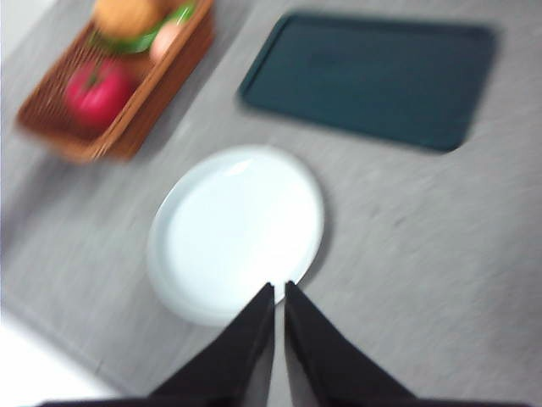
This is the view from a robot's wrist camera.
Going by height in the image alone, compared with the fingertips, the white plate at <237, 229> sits higher.
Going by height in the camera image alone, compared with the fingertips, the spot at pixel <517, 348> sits lower.
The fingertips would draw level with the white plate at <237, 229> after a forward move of 26 cm.
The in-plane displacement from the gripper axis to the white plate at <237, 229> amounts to 4 cm to the left and 10 cm down.
